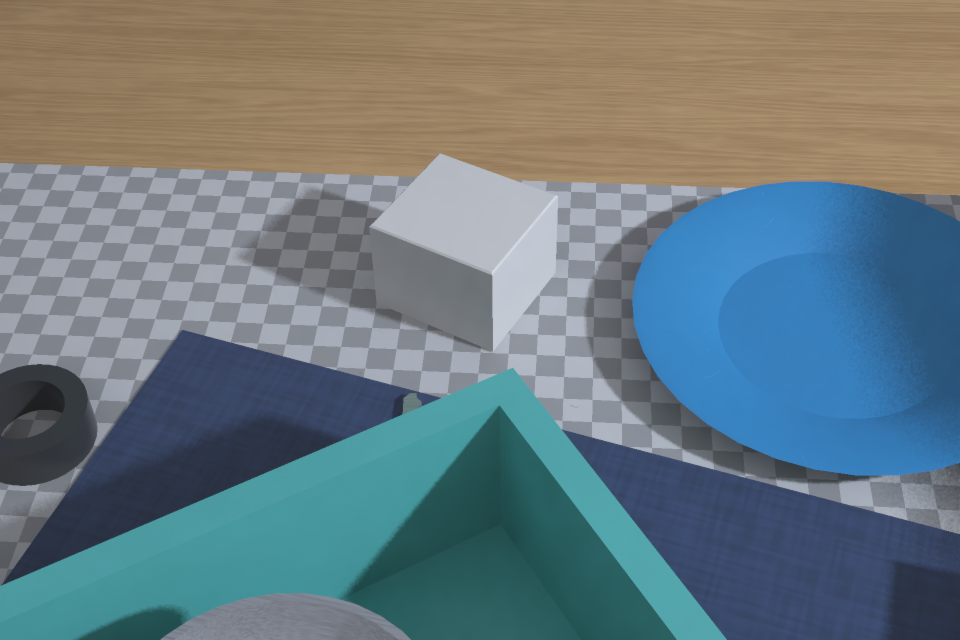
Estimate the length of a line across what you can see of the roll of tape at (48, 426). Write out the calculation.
Actual size ≈ 5.2 cm
Opposite edges: (48, 365), (48, 481)
Size in the image = 481 − 365 = 116 px
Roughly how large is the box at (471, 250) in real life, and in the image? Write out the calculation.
Actual size ≈ 8.6 cm
Opposite edges: (382, 214), (547, 282)
Size in the image = √((547 − 382)² + (282 − 214)²) = 178 px
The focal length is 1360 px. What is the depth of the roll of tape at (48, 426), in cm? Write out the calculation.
Depth = focal length × actual size ÷ size in the image = 1360 × 5.2 ÷ 116 = 61.0 cm
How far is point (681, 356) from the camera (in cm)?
59.1
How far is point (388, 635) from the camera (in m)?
0.425
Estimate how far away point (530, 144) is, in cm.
170.6
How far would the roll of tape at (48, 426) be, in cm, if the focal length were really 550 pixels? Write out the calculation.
Depth = focal length × actual size ÷ size in the image = 550 × 5.2 ÷ 116 = 24.7 cm
